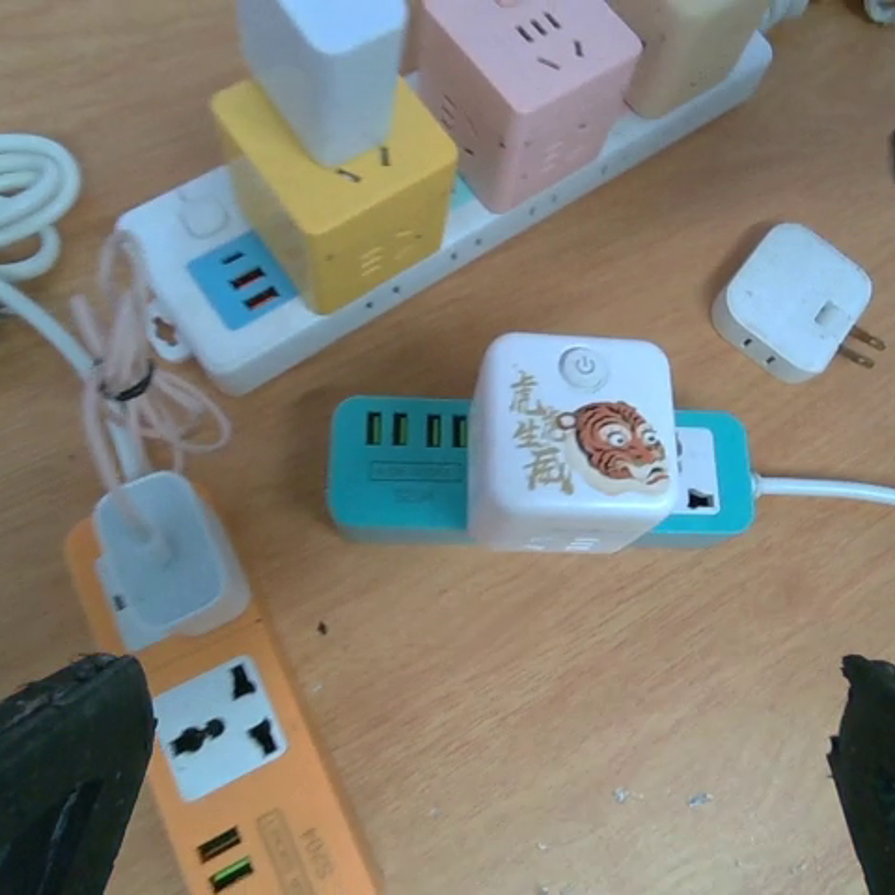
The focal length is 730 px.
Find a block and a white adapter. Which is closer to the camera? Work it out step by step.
Block: pixel (573, 465), depth ≈ 20.6 cm
White adapter: pixel (789, 312), depth ≈ 32.0 cm
Comparison: 20.6 < 32.0
Answer: block
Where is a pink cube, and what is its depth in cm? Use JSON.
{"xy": [523, 79], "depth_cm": 24.6}
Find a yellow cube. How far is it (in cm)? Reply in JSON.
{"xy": [345, 228], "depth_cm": 22.7}
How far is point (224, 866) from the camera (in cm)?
21.8
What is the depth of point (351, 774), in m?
0.258
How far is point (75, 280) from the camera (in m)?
0.297
